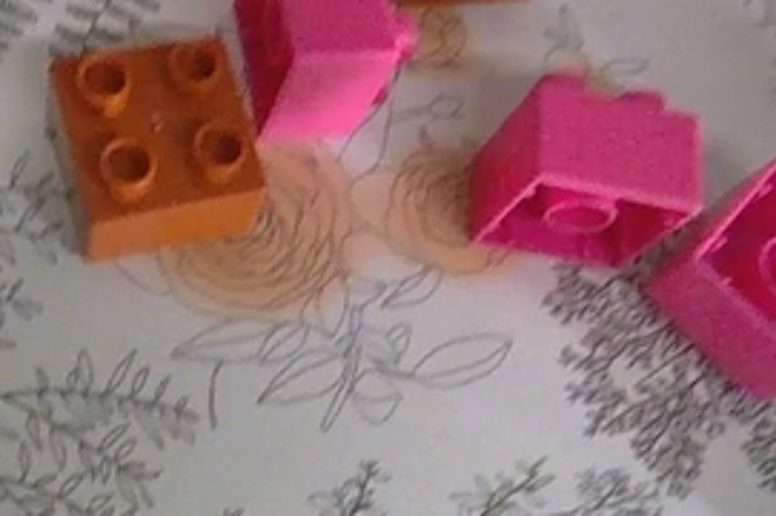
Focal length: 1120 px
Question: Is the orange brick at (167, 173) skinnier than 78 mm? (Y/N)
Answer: Y.

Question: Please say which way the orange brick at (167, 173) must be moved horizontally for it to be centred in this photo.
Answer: Right.

